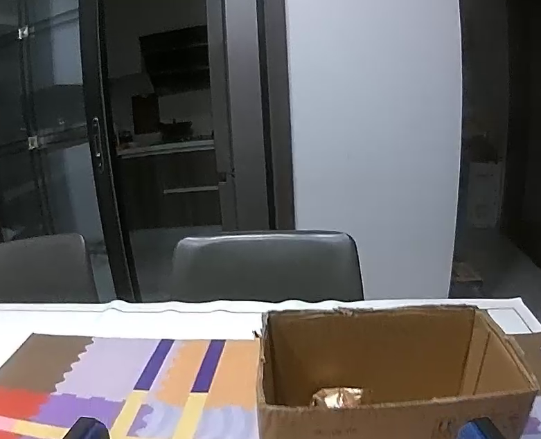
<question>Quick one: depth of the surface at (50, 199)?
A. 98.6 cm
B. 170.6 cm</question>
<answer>B</answer>
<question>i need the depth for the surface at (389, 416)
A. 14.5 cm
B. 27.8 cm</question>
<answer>B</answer>
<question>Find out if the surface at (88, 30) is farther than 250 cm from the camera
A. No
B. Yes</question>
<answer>A</answer>
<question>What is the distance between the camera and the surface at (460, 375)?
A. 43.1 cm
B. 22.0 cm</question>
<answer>A</answer>
